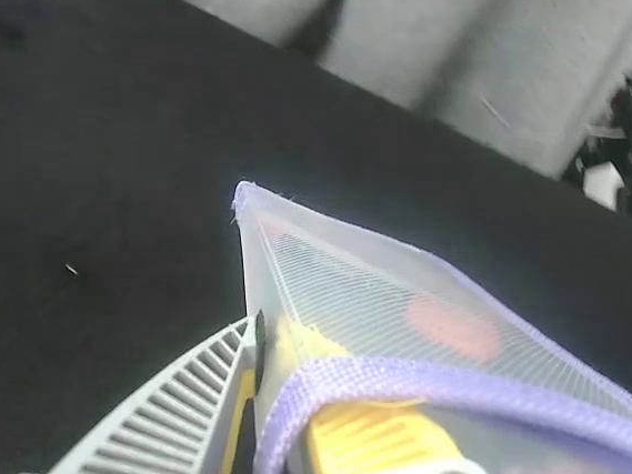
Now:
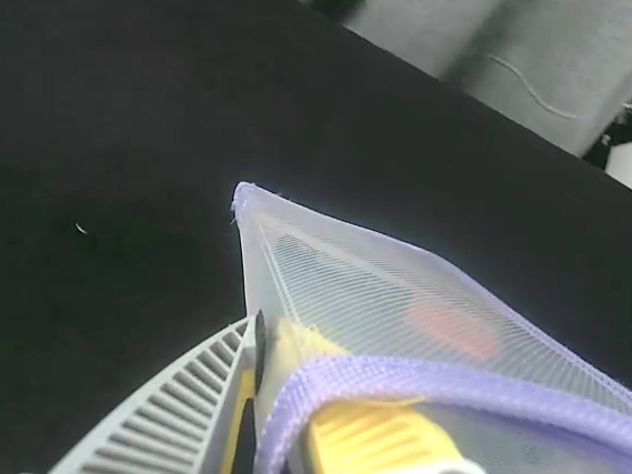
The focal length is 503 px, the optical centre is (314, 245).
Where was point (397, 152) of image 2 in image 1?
[366, 173]
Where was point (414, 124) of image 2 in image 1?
[382, 146]
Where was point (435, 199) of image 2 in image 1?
[406, 215]
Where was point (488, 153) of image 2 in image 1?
[454, 171]
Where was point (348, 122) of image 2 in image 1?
[318, 146]
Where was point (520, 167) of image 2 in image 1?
[485, 182]
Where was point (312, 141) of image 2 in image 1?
[284, 165]
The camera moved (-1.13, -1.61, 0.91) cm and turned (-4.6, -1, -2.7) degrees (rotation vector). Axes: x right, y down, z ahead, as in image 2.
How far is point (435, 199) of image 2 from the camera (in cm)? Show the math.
Match in image 1: (406, 215)
Lens distortion: small
With the camera's turn undone = (406, 215) rotated by (4.6, 1, 2.7) degrees = (418, 179)
Disparity in y = 179 − 199 = -20 px
Pixels from centre = 179 − 245 = -66 px
Depth = (focal length × move down − pixels from centre × move ahead) / disparity = (503 × (-1.61) − (-66) × 0.91) / (-20) = (-809.83 − (-60.06)) / (-20) = -749.77 / (-20) = 37.5 cm
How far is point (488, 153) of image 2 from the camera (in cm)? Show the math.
Match in image 1: (454, 171)
Lens distortion: small
With the camera's turn undone = (454, 171) rotated by (4.6, 1, 2.7) degrees = (470, 136)
Disparity in x = 470 − 488 = -18 px
Pixels from centre = 470 − 314 = 156 px
Depth = (focal length × move right − pixels from centre × move ahead) / disparity = (503 × (-1.13) − 156 × 0.91) / (-18) = (-568.39 − 141.96) / (-18) = -710.35 / (-18) = 39.5 cm
